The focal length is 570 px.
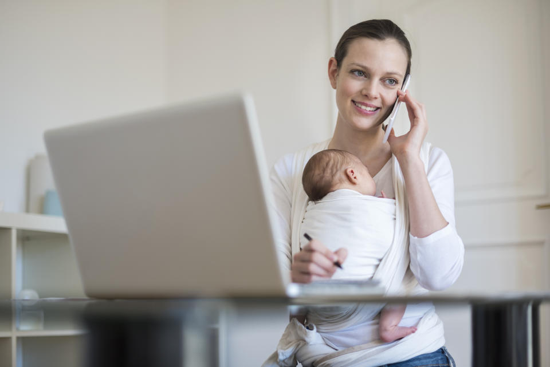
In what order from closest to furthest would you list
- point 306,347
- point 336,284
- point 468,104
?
point 336,284
point 306,347
point 468,104

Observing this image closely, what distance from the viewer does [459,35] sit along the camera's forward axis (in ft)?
8.98

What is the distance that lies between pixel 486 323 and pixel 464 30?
232 centimetres

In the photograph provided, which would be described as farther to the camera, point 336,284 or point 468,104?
point 468,104

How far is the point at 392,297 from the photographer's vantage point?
546 mm

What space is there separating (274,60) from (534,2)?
150 cm

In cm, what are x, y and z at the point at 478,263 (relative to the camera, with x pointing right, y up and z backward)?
(92, -36, -259)

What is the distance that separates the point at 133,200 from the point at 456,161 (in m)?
2.19

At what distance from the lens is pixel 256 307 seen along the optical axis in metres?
0.56

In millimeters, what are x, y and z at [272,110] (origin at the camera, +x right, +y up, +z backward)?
(-15, 435, -3428)

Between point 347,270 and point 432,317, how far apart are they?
22 centimetres

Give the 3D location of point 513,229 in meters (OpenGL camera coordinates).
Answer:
(1.04, -0.20, -2.51)

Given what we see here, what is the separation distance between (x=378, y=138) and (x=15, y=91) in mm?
2172

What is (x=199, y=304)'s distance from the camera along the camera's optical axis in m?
0.58

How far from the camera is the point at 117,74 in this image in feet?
11.8

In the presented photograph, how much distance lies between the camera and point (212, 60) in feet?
12.4

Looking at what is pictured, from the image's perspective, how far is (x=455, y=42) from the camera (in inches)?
108

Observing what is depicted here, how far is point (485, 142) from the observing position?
2619 millimetres

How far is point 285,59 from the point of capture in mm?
3420

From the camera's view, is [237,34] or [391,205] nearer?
[391,205]

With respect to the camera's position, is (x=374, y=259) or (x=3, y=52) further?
(x=3, y=52)

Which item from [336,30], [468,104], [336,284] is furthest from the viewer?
[336,30]

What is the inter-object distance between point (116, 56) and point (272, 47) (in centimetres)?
98
